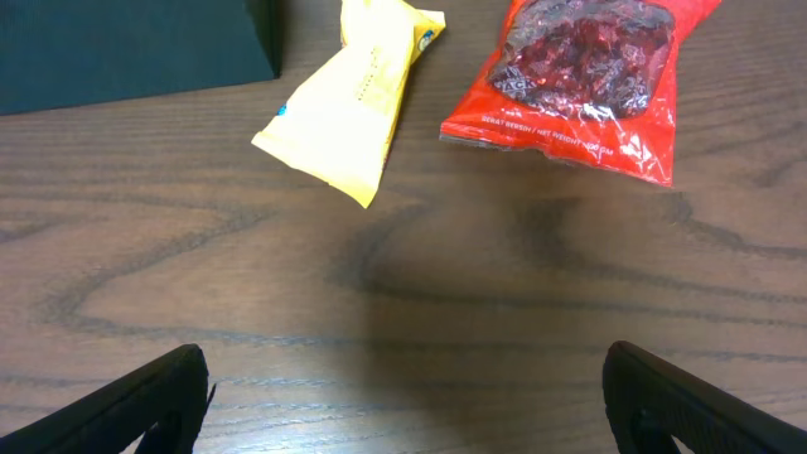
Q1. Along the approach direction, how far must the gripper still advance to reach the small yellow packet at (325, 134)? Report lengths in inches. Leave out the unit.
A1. 5.3

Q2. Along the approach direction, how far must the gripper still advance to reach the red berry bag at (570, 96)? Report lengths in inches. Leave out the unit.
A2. 5.3

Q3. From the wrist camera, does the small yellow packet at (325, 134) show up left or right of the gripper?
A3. left

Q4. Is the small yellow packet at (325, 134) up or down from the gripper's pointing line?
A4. up

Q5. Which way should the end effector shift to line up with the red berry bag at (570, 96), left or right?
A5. right

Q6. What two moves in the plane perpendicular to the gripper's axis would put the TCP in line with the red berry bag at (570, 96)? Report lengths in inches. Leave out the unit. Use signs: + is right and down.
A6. (3.2, -1.8)

